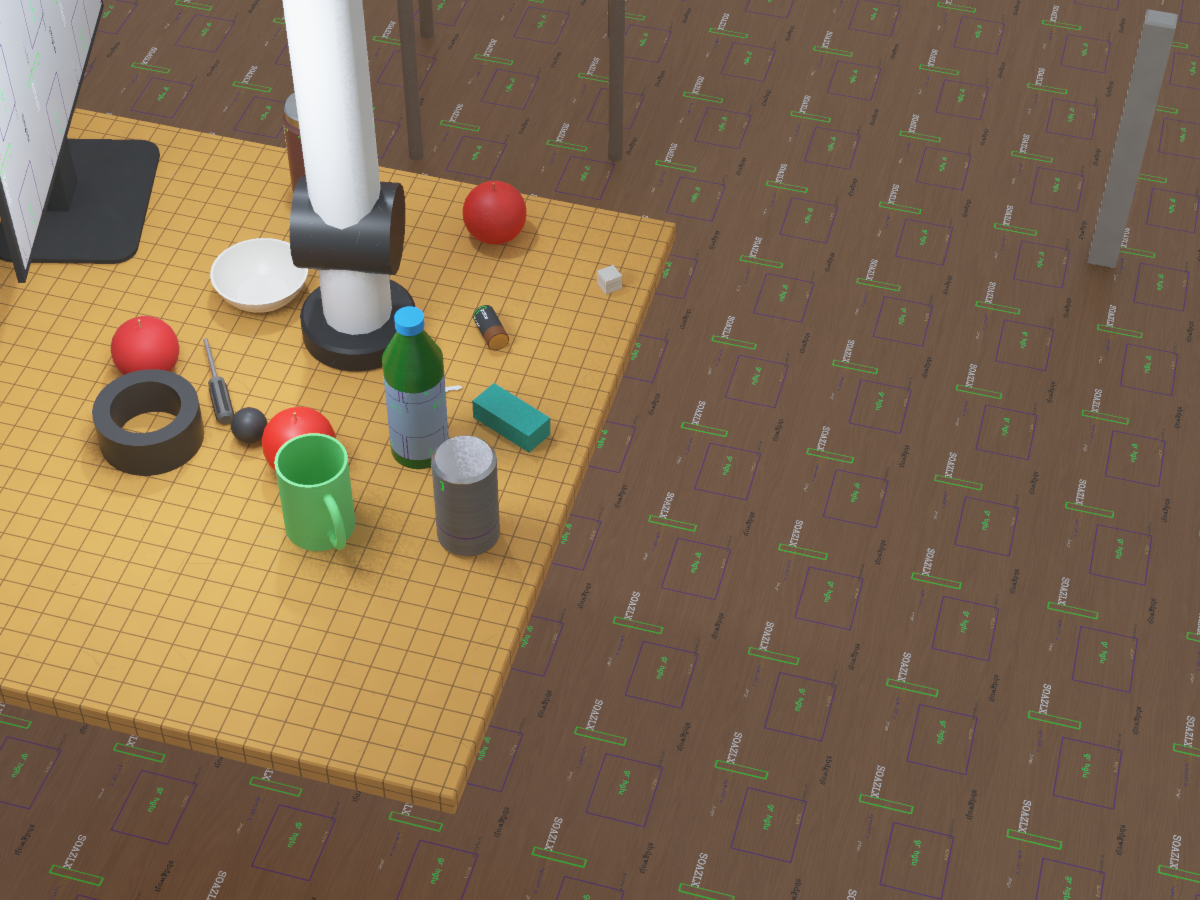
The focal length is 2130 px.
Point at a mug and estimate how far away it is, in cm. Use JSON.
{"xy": [315, 492], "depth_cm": 215.5}
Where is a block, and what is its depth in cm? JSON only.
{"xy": [511, 417], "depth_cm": 231.5}
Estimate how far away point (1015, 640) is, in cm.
330.3
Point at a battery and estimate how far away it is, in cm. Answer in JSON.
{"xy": [490, 327], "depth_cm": 241.1}
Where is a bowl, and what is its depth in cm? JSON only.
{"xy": [257, 275], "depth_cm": 249.6}
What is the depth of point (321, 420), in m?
2.260
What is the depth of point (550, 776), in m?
3.130
